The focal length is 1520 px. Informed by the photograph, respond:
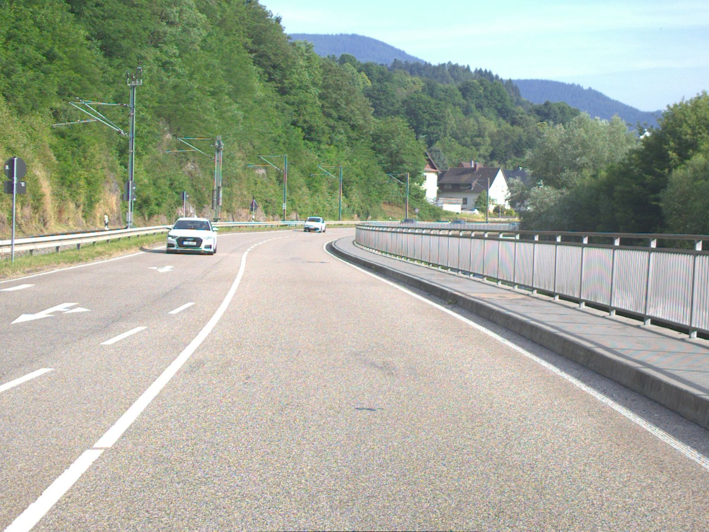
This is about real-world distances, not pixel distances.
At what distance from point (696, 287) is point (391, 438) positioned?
9.04m

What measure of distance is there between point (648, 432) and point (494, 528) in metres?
3.39

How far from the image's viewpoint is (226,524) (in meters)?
7.20

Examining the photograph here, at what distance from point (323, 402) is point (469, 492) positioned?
3773 millimetres

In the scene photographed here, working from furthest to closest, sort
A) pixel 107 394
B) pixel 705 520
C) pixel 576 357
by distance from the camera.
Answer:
pixel 576 357 → pixel 107 394 → pixel 705 520

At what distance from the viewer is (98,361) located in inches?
579

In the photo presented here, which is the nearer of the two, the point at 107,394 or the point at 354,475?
the point at 354,475

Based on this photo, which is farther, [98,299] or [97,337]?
[98,299]

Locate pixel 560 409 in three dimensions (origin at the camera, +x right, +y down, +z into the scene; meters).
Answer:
(1.58, 1.09, 11.64)

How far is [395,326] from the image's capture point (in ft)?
64.2

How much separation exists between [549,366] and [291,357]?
259cm

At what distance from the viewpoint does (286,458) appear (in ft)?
30.4

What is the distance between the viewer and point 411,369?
569 inches

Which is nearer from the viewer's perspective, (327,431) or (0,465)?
(0,465)

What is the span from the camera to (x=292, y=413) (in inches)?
440

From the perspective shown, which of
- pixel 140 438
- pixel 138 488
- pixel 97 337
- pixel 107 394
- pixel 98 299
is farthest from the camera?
pixel 98 299

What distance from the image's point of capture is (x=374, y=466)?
8.99 meters

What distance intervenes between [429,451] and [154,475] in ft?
6.09

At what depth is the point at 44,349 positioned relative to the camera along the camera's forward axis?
1591 cm

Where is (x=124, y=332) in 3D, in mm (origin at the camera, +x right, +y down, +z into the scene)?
(-2744, 784, 18151)

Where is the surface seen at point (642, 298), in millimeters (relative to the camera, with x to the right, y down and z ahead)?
(3979, 438, 20946)

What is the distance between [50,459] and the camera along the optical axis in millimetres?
9092

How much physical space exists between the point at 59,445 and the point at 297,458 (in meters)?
1.59
